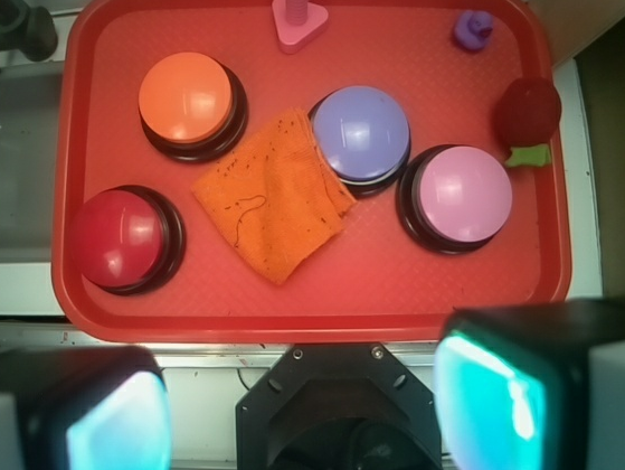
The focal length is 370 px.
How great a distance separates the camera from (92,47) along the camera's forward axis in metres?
0.308

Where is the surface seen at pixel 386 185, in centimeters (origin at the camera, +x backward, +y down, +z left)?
(-29.0, -3.9, -5.8)

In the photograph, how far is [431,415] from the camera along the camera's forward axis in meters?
0.263

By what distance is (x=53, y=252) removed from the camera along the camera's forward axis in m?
0.277

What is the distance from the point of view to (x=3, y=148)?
30.2cm

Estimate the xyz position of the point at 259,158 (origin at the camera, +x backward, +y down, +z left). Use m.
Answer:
(-0.280, -0.058, 0.040)

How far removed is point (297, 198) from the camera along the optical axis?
261mm

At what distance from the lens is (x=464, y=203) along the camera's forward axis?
26.8cm

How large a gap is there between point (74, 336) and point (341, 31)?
0.342 metres

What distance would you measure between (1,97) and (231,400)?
338mm

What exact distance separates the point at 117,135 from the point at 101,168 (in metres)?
0.031

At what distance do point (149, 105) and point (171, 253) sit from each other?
114 millimetres

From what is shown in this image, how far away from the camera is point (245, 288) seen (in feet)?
0.963

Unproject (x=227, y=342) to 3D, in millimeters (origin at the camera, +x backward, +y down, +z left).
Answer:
(-280, 83, 65)

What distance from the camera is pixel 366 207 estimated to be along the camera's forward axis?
0.992 feet

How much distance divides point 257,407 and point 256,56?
0.932ft

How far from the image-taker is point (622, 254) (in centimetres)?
29.3

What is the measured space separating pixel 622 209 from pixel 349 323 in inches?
9.75
